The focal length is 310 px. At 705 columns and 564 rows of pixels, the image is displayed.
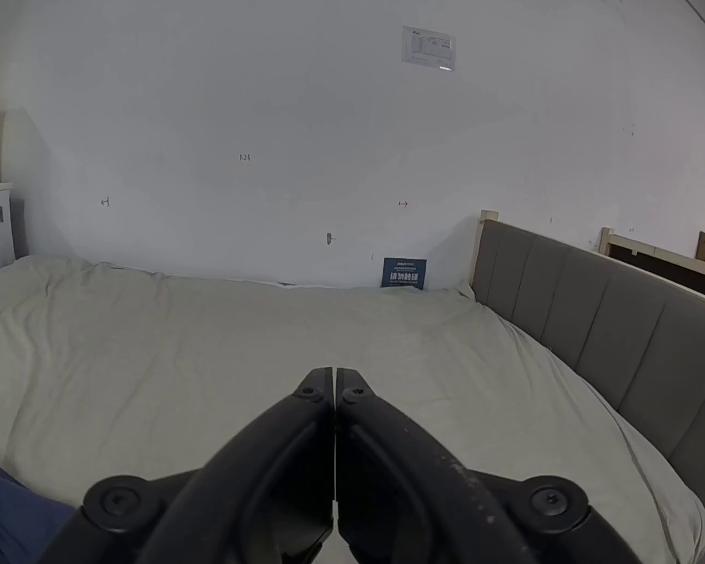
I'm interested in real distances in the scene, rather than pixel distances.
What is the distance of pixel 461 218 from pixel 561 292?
0.600m

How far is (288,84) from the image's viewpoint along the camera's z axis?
945 mm

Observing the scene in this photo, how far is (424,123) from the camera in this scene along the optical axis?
3.419 ft

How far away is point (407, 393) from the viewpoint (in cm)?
59.3

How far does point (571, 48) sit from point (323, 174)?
1.386m

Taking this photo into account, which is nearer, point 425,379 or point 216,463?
point 216,463

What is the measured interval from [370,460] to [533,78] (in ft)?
5.028

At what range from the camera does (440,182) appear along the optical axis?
1.123 meters

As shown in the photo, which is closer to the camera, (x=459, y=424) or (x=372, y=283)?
(x=459, y=424)

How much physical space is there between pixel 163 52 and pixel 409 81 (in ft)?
3.248

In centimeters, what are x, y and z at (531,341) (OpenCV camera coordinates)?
(46.3, 16.7, 71.8)

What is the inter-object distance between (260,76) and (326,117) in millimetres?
298

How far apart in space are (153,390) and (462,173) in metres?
1.206

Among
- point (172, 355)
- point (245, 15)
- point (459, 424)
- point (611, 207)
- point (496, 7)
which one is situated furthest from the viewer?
point (611, 207)

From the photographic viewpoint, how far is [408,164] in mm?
1090

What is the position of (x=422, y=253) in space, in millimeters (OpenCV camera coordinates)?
(279, -111, 1209)

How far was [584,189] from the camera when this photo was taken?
1.199 meters

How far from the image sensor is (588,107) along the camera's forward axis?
3.486 ft

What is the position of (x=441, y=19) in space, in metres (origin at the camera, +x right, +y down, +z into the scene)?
(0.376, -1.025, 0.898)

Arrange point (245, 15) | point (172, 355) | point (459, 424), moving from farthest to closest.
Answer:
point (245, 15) → point (172, 355) → point (459, 424)

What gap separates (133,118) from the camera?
0.902m

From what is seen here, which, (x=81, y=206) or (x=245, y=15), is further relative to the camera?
(x=81, y=206)

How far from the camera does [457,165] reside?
1.109 meters
